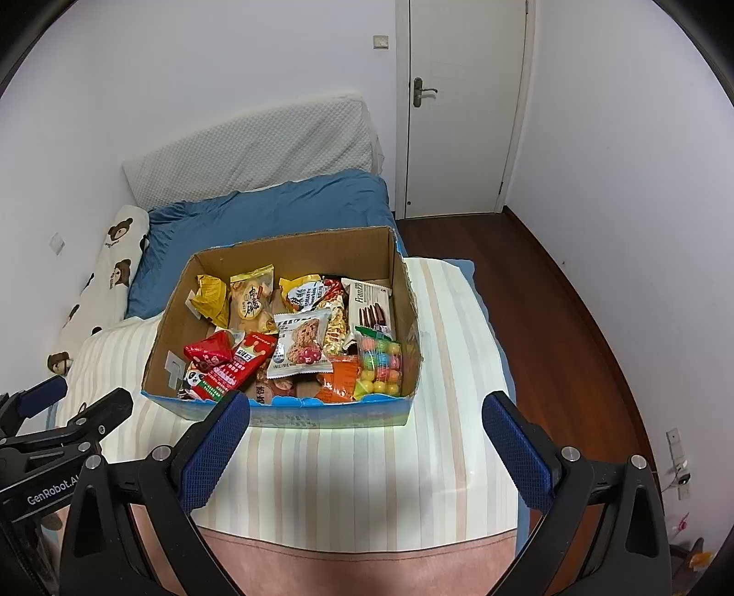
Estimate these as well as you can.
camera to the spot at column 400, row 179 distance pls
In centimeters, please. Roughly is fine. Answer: 207 centimeters
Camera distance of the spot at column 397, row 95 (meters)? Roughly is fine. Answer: 1.55 meters
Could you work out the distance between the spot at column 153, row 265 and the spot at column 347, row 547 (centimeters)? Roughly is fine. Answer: 167 centimeters
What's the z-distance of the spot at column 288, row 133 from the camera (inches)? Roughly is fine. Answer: 64 inches
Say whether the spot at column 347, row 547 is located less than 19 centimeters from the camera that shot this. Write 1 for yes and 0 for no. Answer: 0
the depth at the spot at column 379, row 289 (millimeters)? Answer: 511 millimeters
